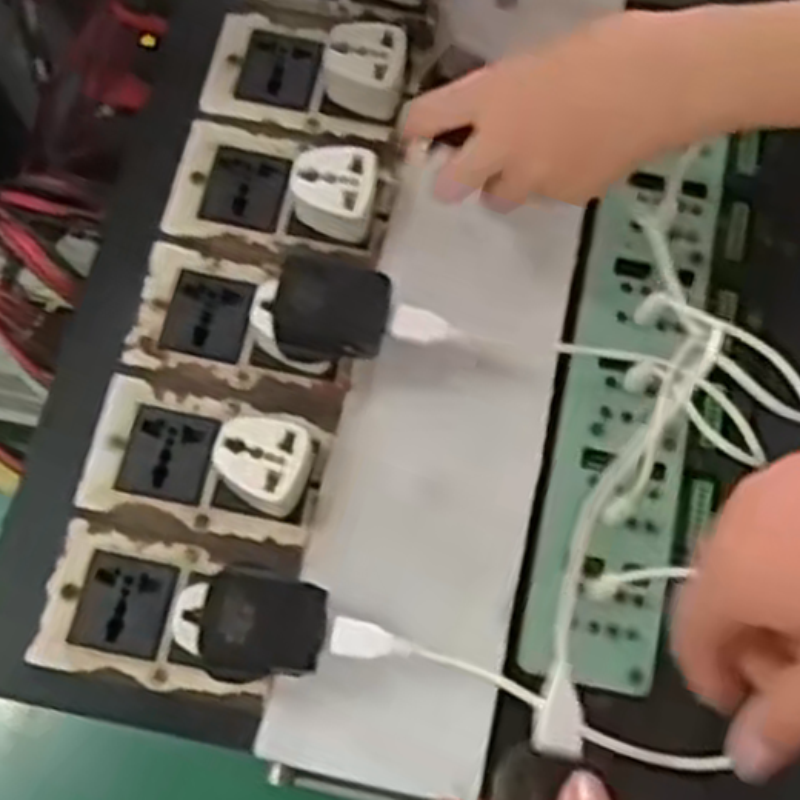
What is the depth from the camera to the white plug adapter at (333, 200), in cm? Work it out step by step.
Edges: (343, 145), (343, 243)
True span parallel to the image plane: about 4.7 cm
Span in the image = 243 - 145 = 98 px
Focal length: about 1170 px
Distance = focal length * true span / span in the image = 1170 * 4.7 / 98 = 56.1 cm
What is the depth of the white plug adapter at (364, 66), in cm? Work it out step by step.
Edges: (365, 21), (365, 118)
True span parallel to the image plane: about 4.8 cm
Span in the image = 118 - 21 = 97 px
Distance = focal length * true span / span in the image = 1170 * 4.8 / 97 = 57.9 cm
